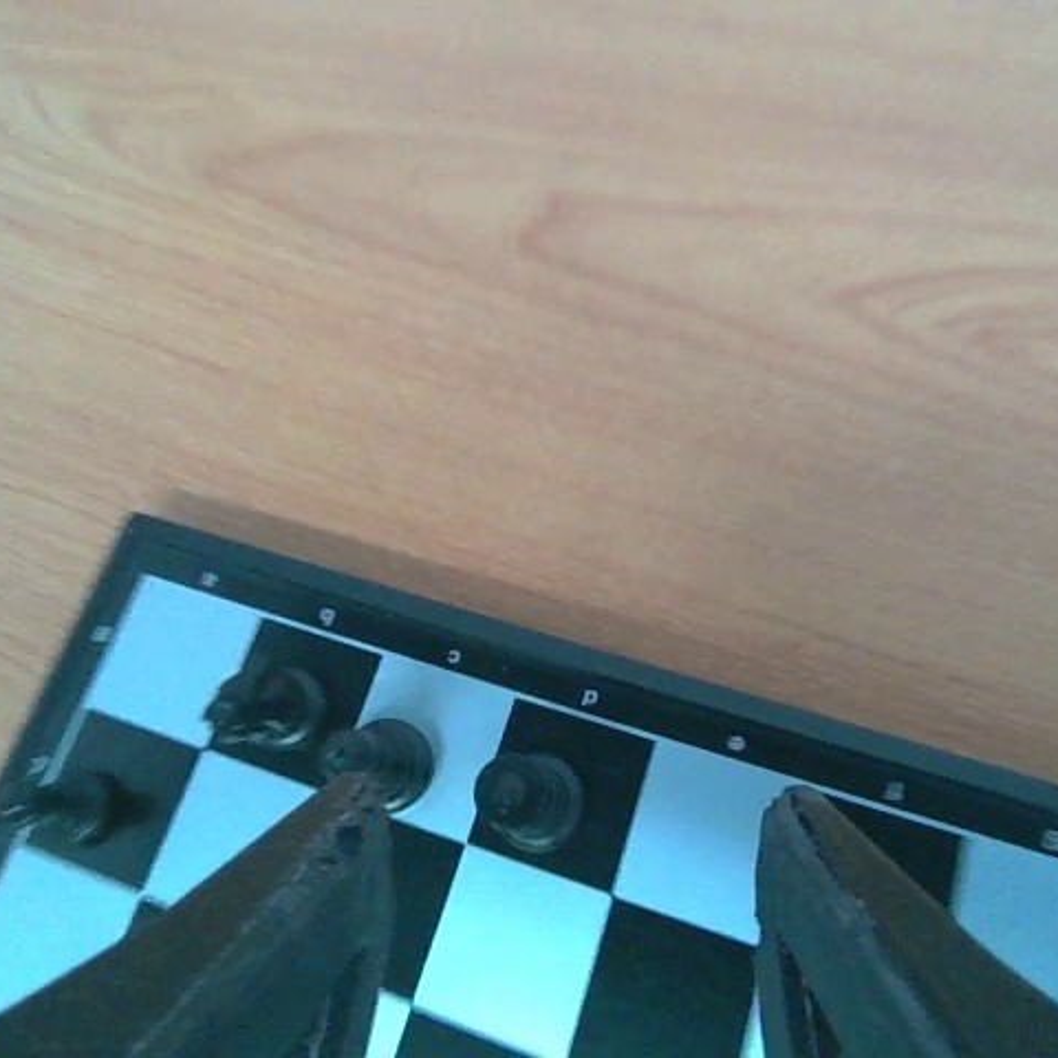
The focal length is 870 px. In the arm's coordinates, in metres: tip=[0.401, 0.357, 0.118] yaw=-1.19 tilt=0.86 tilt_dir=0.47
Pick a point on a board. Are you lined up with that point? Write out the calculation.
Board: pixel (605, 946)
Going straight down, the gripper lands at: (633, 839)
Gap right in the picture ≈ -0.007 m
Gap up in the picture ≈ -0.020 m
Picture right, in the arm's axes = (cos(yaw), sin(yaw)) = (cos(-1.19), sin(-1.19)) = (0.372, -0.928)
Picture up, in the arm's axes = (-sin(yaw), cos(yaw)) = (0.928, 0.372)
Move = gap right × picture right + gap up × picture up = -0.007 × (0.372, -0.928) + (-0.020) × (0.928, 0.372) = (-0.021, -0.001) m
New position = tip + move = (0.401, 0.357) + (-0.021, -0.001) = (0.380, 0.356) m
Length of the move = √((-0.021)² + (-0.001)²) = 0.021 m
Lined up (within 0.02 m)? 0.021 ≥ 0.02, so no
